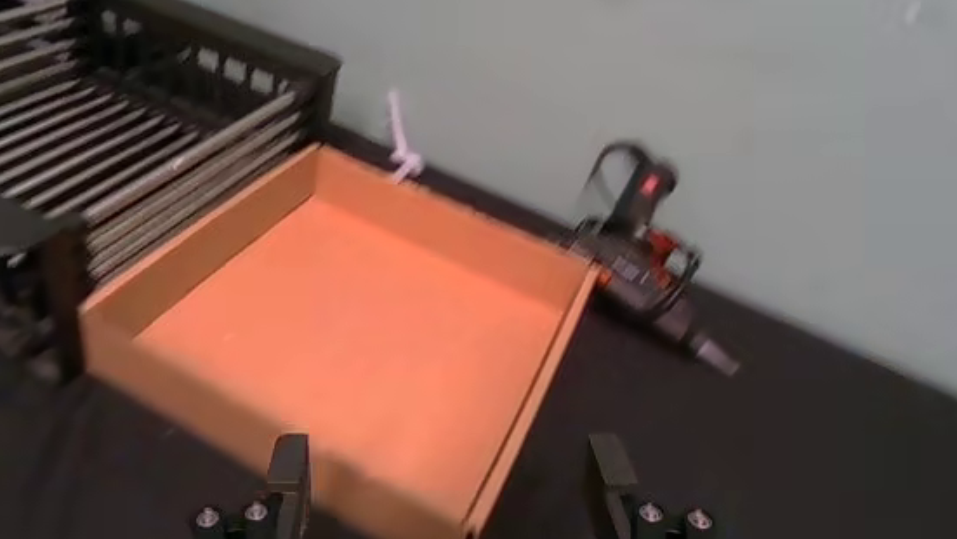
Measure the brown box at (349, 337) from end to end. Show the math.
Actual size: about 19.9 cm
Endpoints: (166, 245), (529, 427)
Size in pixels = sqrt((529 - 166)^2 + (427 - 245)^2) = 406 px
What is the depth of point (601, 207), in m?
0.505
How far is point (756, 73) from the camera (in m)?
0.423
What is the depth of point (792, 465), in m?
0.363
